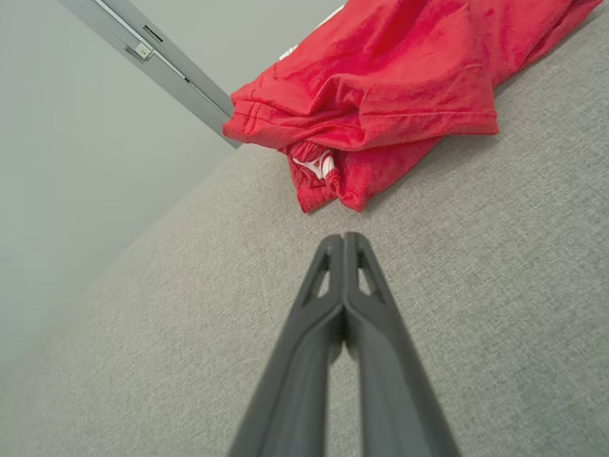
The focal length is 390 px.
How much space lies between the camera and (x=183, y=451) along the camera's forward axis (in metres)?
0.227

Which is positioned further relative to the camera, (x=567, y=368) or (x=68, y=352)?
(x=68, y=352)

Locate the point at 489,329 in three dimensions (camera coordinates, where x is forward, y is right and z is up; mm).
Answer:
(150, 72, -40)

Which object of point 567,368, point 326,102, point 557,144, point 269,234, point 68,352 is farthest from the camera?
point 68,352

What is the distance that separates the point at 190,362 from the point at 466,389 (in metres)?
0.178

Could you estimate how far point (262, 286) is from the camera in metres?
0.251

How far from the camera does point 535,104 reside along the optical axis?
0.185 meters

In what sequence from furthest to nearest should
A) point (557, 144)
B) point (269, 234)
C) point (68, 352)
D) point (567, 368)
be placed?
point (68, 352) → point (269, 234) → point (557, 144) → point (567, 368)

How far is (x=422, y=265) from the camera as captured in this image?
0.595 feet

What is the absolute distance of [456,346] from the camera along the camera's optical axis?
0.511 ft

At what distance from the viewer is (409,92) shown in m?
0.187

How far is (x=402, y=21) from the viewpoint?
0.713ft

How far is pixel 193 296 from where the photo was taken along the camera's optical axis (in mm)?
302

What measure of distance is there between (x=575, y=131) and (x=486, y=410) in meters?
0.123

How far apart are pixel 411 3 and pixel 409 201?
4.40 inches

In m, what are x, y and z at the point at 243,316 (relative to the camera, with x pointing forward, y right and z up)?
(0.249, -0.037, -0.054)

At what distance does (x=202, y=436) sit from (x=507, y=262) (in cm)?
18.3

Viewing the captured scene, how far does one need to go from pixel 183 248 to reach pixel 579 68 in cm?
31.8

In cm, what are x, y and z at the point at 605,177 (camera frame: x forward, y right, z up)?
(14.6, 11.9, 2.0)

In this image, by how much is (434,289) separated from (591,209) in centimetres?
6.9

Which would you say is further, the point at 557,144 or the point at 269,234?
the point at 269,234

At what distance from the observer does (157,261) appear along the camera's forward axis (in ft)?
1.261

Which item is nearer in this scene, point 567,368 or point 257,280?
point 567,368
